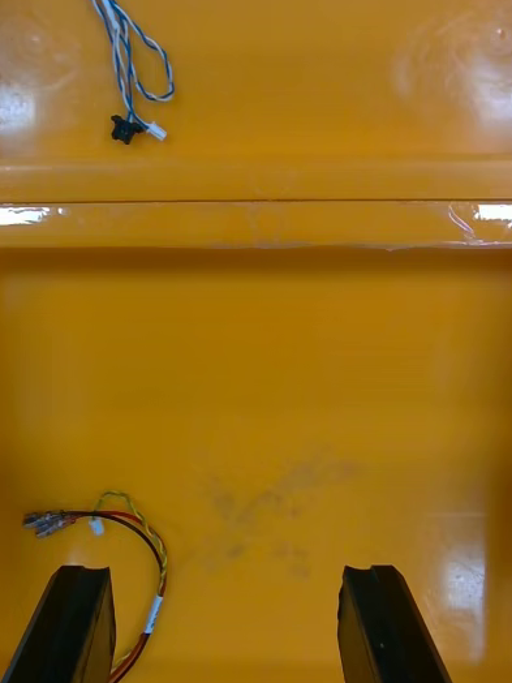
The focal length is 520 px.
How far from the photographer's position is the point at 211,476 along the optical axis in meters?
0.266

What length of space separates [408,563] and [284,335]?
0.142 meters

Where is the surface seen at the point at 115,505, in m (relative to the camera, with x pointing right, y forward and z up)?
(-0.074, 0.267, -0.086)

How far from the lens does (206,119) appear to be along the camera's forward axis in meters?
0.231

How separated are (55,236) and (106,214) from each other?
20 mm

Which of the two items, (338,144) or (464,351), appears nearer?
(338,144)

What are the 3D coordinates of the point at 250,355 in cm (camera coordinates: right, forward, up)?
(-0.3, 25.4, -0.7)

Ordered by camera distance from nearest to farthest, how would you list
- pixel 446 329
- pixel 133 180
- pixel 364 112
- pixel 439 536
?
pixel 133 180 → pixel 364 112 → pixel 446 329 → pixel 439 536

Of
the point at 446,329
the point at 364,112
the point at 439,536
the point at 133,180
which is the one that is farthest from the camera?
the point at 439,536

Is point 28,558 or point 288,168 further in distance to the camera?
point 28,558

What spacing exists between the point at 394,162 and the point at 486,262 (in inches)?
3.89

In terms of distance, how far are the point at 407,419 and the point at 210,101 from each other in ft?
0.591

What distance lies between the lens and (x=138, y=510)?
26.8 centimetres

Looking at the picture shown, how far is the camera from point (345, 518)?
0.273 metres

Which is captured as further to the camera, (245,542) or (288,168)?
(245,542)

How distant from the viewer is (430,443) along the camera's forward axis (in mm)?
267

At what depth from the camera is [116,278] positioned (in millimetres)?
245

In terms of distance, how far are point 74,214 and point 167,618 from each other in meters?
0.224

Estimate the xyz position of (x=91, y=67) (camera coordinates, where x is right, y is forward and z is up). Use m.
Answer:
(-0.074, 0.225, 0.124)

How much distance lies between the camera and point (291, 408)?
26.0cm

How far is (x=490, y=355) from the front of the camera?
0.259 m

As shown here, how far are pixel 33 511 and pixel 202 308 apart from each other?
14.2 centimetres

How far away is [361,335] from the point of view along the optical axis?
25.5cm
